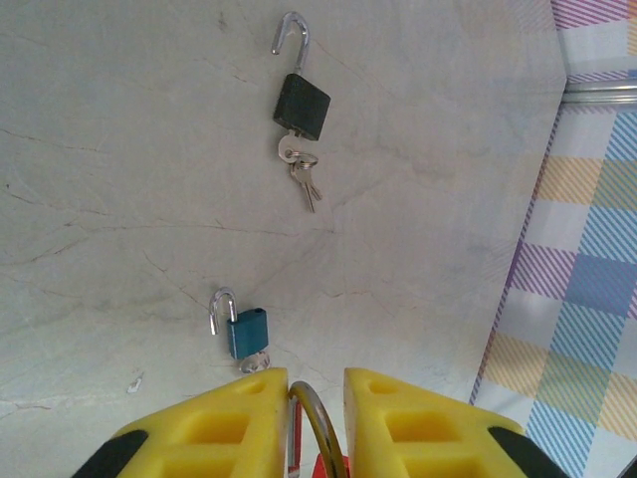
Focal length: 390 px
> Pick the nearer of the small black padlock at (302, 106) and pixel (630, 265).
The small black padlock at (302, 106)
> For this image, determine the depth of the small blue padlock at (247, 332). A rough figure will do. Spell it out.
Two hundred thirty-four millimetres
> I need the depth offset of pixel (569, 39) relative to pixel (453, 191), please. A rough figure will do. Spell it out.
One hundred eighty-nine millimetres
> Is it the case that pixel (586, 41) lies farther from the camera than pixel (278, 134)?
Yes
